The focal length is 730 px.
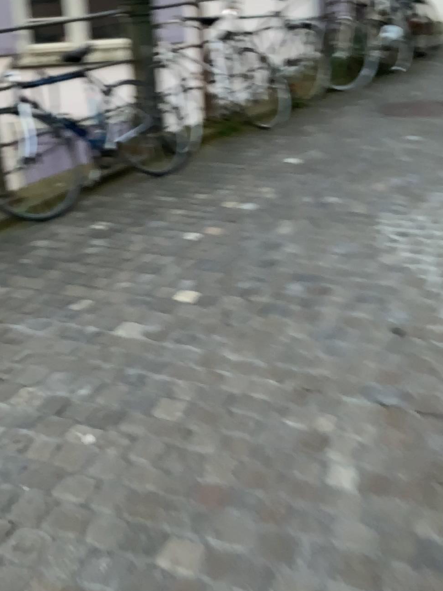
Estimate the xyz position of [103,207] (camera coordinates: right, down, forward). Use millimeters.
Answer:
(-684, -509, 4211)

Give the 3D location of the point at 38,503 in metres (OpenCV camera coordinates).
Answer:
(-0.46, 0.52, 1.88)

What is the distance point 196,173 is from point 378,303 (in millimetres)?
2266

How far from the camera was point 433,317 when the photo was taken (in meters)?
2.72

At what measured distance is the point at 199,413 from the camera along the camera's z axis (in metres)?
2.23

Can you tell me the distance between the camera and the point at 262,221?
12.5ft

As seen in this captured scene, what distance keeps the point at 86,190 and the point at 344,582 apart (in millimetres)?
3382

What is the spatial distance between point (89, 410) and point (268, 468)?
23.7 inches

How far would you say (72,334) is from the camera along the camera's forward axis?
2.73m

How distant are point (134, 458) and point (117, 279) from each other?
50.8 inches

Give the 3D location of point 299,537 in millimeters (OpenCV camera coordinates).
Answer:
(177, 550, 1745)

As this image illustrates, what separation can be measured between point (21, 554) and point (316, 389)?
101 cm

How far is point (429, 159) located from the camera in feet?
15.3

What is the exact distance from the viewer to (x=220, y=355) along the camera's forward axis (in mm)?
2547

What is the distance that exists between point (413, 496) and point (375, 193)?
252cm

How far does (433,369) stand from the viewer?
7.87 ft

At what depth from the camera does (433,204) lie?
3.87 meters

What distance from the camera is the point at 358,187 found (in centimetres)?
425
